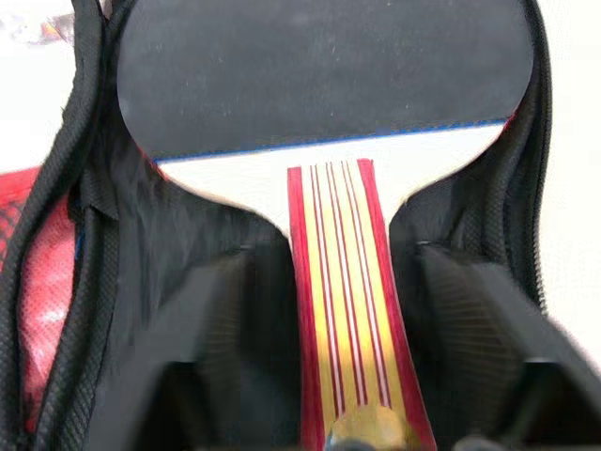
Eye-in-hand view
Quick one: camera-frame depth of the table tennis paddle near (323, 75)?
About 12.9 centimeters

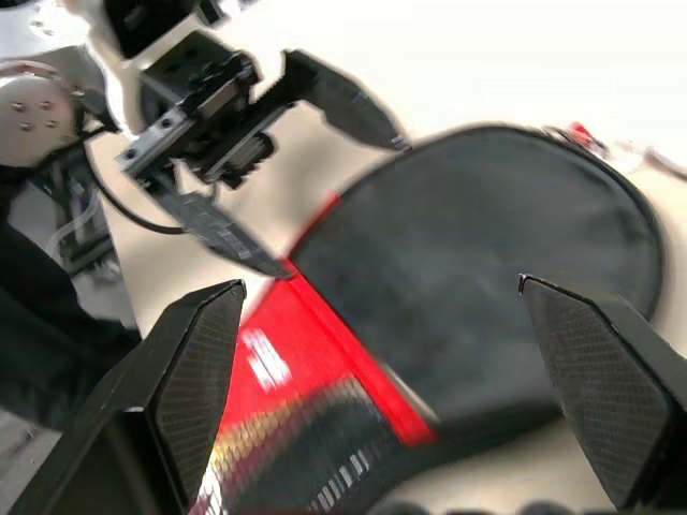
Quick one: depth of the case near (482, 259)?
About 21.7 centimeters

